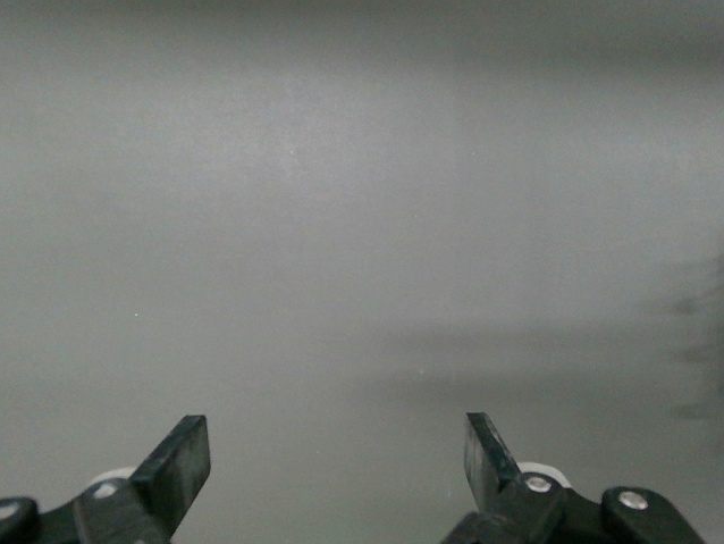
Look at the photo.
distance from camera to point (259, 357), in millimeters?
Roughly 594 mm.
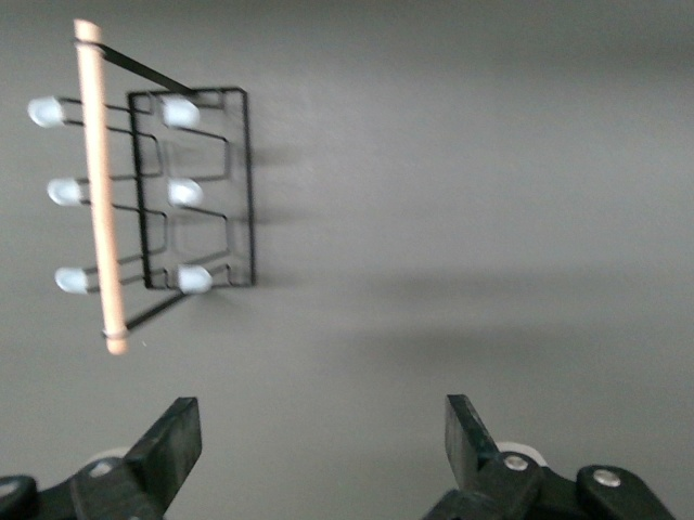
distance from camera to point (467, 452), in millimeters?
Roughly 121 mm.
